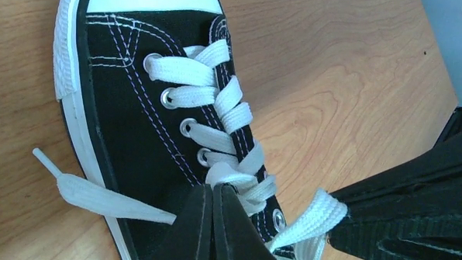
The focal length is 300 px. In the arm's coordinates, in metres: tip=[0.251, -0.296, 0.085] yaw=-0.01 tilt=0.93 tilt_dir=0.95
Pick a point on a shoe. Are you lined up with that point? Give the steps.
Shoe: pixel (157, 119)
Where the gripper would land, going straight down: (149, 198)
Error right in the picture ≈ 0.000 m
Error up in the picture ≈ 0.035 m
Picture right, in the arm's axes = (cos(yaw), sin(yaw)) = (cos(-0.01), sin(-0.01)) = (1.000, -0.010)
Picture up, in the arm's axes = (-sin(yaw), cos(yaw)) = (0.010, 1.000)
Move = error right × picture right + error up × picture up = 0.000 × (1.000, -0.010) + 0.035 × (0.010, 1.000) = (0.000, 0.035) m
Goal = tip + move = (0.251, -0.296) + (0.000, 0.035) = (0.251, -0.261) m
Length of the move = √(0.000² + 0.035²) = 0.035 m
Lined up (within 0.02 m)? 0.035 ≥ 0.02, so no
